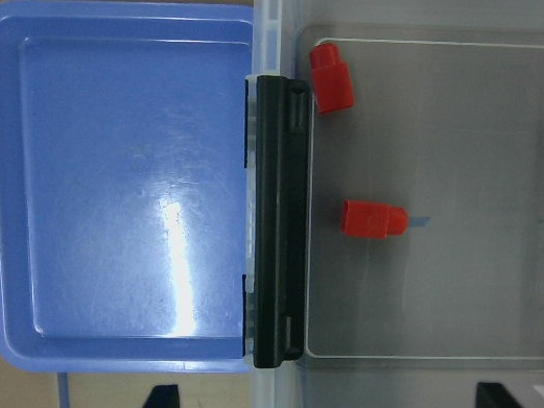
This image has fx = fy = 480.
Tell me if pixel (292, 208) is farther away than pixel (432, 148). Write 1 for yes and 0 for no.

0

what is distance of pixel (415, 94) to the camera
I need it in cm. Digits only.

45.1

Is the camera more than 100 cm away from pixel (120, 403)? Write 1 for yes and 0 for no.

0

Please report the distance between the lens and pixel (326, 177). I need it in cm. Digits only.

46.2

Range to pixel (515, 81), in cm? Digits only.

44.7

